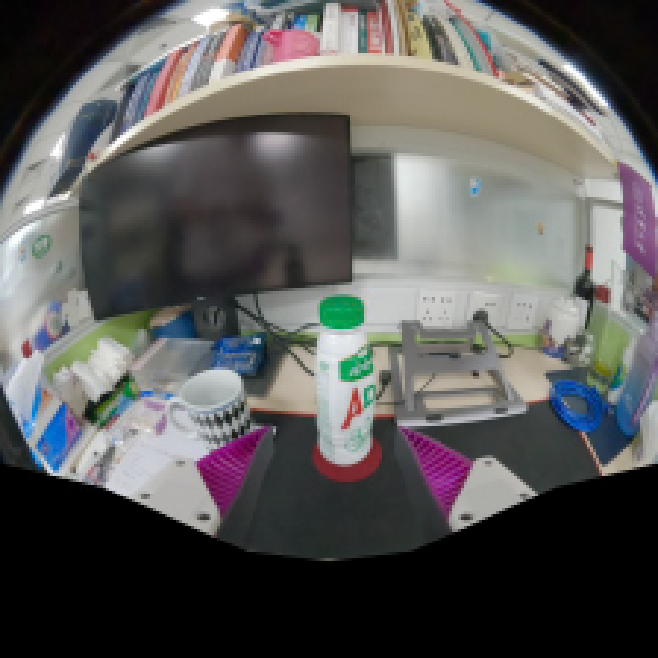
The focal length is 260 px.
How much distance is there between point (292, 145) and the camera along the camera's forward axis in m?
0.347

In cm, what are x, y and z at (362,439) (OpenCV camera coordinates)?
(3.6, 12.4, 26.5)

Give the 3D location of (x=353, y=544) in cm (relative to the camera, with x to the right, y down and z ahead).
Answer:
(2.3, 21.7, 18.4)

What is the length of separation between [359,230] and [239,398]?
389mm

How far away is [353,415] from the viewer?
0.243m

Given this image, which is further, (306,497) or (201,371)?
(201,371)

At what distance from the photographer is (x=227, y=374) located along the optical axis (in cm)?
30.4

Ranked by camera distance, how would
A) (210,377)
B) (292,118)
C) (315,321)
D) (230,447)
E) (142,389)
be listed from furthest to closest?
(315,321), (142,389), (292,118), (210,377), (230,447)

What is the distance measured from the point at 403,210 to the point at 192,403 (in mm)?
494

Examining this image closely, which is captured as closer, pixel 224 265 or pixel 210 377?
pixel 210 377

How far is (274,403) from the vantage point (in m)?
0.403

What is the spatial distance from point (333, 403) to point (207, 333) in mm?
397

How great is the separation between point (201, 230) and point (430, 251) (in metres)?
0.442

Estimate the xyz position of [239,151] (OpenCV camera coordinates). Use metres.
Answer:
(-0.151, -0.293, 0.330)

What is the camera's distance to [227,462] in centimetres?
9.9

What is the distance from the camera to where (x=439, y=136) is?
373 mm

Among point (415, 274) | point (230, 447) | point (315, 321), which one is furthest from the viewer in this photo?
point (315, 321)

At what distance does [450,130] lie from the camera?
349mm

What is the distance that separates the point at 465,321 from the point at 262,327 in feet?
1.457

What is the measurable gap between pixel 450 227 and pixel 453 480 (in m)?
0.505

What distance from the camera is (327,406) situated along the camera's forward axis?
0.243 meters

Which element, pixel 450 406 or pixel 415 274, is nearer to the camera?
pixel 450 406

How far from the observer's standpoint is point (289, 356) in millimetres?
538
